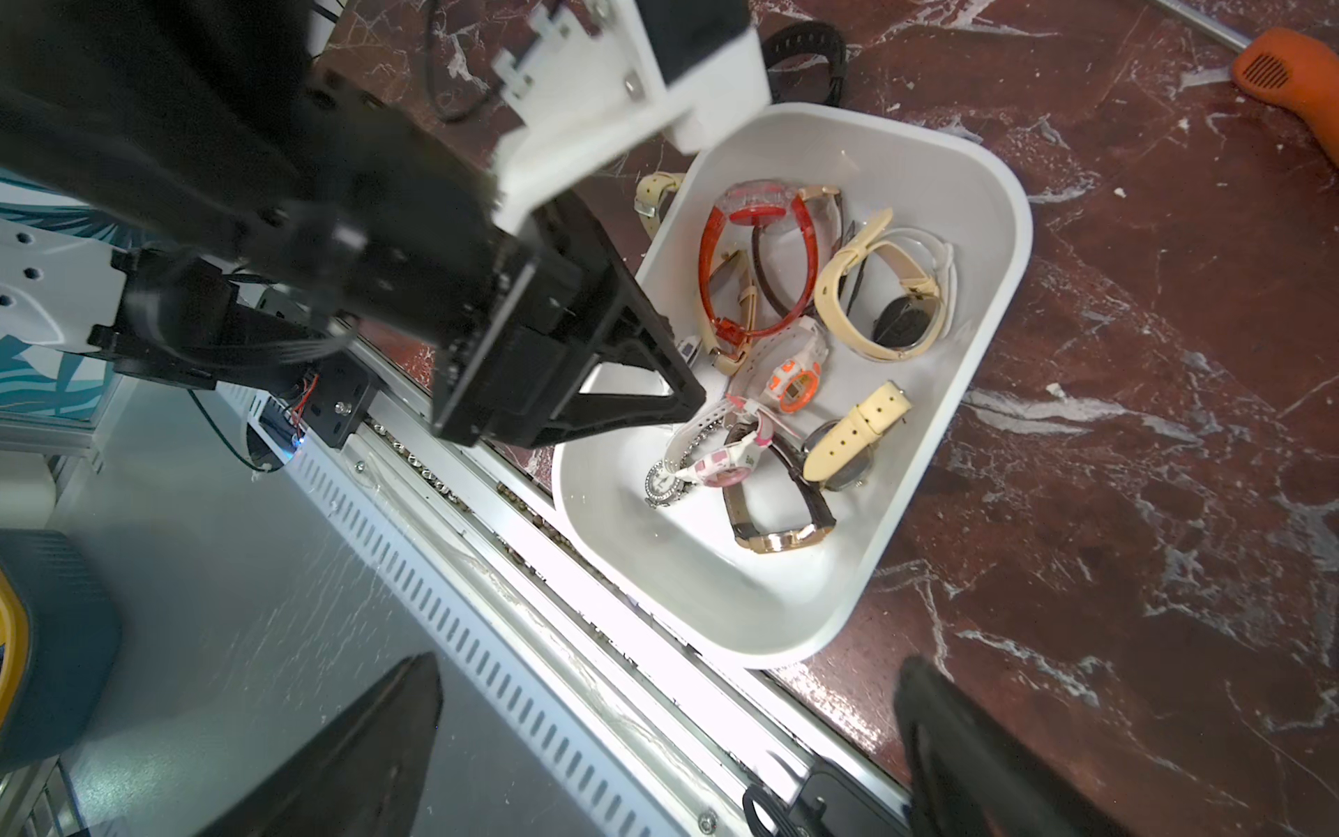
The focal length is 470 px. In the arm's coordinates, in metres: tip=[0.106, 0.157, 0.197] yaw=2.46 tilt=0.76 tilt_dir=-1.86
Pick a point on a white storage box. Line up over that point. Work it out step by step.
White storage box: pixel (755, 608)
Where the gripper would land: (773, 582)
Offset right in the picture ≈ -0.010 m
Offset up in the picture ≈ -0.013 m
Picture right, in the arm's axes = (cos(yaw), sin(yaw)) = (cos(2.46), sin(2.46)) = (-0.777, 0.630)
Picture up, in the arm's axes = (-sin(yaw), cos(yaw)) = (-0.630, -0.777)
Move = offset right * picture right + offset up * picture up = -0.010 * (-0.777, 0.630) + (-0.013) * (-0.630, -0.777) = (0.016, 0.004) m
Goal = tip + move = (0.106, 0.157) + (0.016, 0.004) = (0.122, 0.161) m
Length of the move = sqrt(0.016^2 + 0.004^2) = 0.016 m
Lined up before the move (within 0.02 m)? 0.016 < 0.02, so yes
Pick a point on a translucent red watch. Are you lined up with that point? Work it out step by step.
Translucent red watch: pixel (755, 201)
Where the gripper would land: (773, 582)
Offset right in the picture ≈ 0.007 m, after correcting for the viewing angle (in raw pixels, the point is left of the landing spot)
Offset up in the picture ≈ 0.177 m
Picture right, in the arm's axes = (cos(yaw), sin(yaw)) = (cos(2.46), sin(2.46)) = (-0.777, 0.630)
Picture up, in the arm's axes = (-sin(yaw), cos(yaw)) = (-0.630, -0.777)
Move = offset right * picture right + offset up * picture up = 0.007 * (-0.777, 0.630) + 0.177 * (-0.630, -0.777) = (-0.117, -0.133) m
Goal = tip + move = (0.106, 0.157) + (-0.117, -0.133) = (-0.011, 0.024) m
Length of the move = sqrt((-0.117)^2 + (-0.133)^2) = 0.177 m
Lined up (within 0.02 m)? 0.177 >= 0.02, so no
